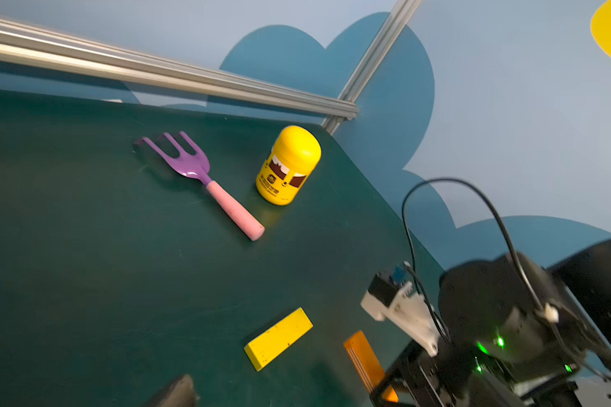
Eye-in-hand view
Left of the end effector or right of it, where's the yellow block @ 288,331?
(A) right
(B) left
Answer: (B)
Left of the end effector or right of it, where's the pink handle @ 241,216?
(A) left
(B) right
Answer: (A)
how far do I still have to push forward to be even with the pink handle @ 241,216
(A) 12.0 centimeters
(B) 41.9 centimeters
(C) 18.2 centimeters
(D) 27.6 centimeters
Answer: (D)
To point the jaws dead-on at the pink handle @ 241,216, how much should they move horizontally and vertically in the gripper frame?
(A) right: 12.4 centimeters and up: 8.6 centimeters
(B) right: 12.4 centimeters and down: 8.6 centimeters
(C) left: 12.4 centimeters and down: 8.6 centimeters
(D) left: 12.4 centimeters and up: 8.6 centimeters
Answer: (C)
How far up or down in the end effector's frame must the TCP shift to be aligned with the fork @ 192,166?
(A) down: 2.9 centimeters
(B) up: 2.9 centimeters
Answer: (A)
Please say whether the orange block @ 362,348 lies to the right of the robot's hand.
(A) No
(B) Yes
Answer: (B)
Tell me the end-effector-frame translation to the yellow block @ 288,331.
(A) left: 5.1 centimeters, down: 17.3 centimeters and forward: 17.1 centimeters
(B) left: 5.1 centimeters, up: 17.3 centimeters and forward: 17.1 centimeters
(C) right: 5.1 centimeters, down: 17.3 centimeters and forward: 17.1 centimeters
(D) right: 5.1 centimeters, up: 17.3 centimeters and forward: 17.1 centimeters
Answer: (A)
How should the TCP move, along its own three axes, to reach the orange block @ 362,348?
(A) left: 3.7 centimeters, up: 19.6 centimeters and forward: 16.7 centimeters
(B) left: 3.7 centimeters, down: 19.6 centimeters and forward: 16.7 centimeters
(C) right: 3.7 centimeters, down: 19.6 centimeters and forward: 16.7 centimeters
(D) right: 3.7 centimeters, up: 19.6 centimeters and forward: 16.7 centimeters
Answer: (C)
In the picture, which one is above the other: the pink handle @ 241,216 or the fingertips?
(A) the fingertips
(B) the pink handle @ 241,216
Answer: (B)
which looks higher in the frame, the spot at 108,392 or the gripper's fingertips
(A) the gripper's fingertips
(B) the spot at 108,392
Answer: (A)
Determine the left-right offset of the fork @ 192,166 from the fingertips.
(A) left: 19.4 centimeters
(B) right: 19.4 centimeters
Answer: (A)
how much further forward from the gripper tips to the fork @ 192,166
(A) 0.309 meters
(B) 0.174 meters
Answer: (A)
